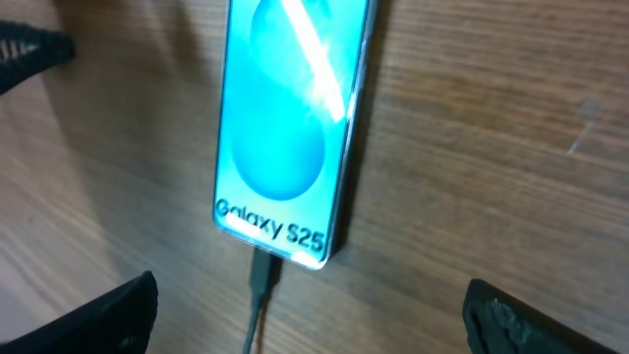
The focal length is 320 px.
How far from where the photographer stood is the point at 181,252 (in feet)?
0.640

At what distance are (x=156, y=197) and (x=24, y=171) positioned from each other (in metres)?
0.166

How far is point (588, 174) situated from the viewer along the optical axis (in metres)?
0.103

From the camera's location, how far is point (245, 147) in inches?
6.00

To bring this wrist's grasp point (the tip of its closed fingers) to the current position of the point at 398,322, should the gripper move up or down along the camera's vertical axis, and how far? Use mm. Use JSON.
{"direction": "down", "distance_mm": 29}

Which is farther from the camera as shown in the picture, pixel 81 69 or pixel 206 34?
pixel 81 69

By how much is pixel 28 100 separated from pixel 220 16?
7.96 inches

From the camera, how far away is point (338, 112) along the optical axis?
128mm

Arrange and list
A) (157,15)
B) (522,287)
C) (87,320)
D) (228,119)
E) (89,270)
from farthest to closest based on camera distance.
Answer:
(89,270) > (157,15) > (228,119) > (522,287) > (87,320)

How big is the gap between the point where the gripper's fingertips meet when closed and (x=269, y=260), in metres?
0.071

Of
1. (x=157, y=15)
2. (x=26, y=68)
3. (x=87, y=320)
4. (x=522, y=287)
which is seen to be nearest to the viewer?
(x=87, y=320)

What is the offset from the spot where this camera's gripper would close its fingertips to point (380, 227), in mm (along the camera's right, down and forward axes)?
(30, -13, 42)

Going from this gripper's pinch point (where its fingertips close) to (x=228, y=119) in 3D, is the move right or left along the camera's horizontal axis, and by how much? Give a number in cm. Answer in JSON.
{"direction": "left", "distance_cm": 4.0}

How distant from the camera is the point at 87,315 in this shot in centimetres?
6.8

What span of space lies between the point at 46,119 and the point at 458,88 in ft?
0.938

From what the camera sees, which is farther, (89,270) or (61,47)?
(89,270)

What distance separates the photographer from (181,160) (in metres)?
0.184

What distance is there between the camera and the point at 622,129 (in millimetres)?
97

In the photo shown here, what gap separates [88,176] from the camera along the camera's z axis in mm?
227

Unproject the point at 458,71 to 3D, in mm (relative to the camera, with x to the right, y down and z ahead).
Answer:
(53, -38, 115)

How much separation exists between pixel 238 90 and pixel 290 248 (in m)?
0.078

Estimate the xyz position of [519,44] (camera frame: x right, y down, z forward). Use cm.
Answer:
(7.0, -4.4, 10.6)

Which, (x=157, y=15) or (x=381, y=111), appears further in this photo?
(x=157, y=15)

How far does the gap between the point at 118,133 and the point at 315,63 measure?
5.88 inches

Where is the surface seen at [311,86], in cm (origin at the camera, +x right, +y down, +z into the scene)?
(0.0, -3.7, 13.2)

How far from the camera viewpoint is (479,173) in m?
0.117

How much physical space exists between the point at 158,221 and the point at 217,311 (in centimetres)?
6.7
